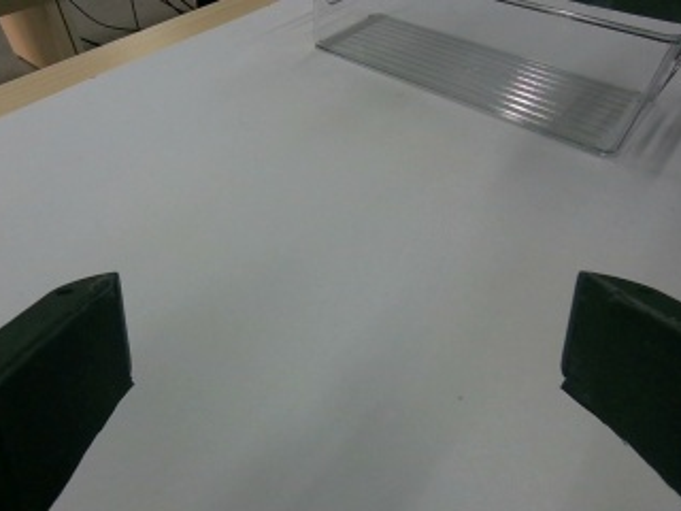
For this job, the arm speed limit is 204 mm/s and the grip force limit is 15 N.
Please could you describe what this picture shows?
Two dark gripper fingers reach over a mostly empty white surface with a light wooden edge, with a clear, ribbed-bottomed plastic container near the top right and some dark cables in the top left corner.
how far the tray at (541, 88) from the surface at (403, 88)
Give it in millimeters.
103
As seen in the photo, which lies farther from the camera: the surface at (118, 239) or the surface at (522, 105)?
surface at (522, 105)
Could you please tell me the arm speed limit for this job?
204 mm/s
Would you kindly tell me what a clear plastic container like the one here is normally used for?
It is normally used for holding and organising items.
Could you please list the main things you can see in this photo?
Gripper fingers, white table, clear plastic container, cables
How far is the surface at (118, 239) from the surface at (186, 403) (millimeters)?
106
Taking the surface at (186, 403) as the reference, how far behind it is the tray at (541, 88) in depth (millimeters)?
172
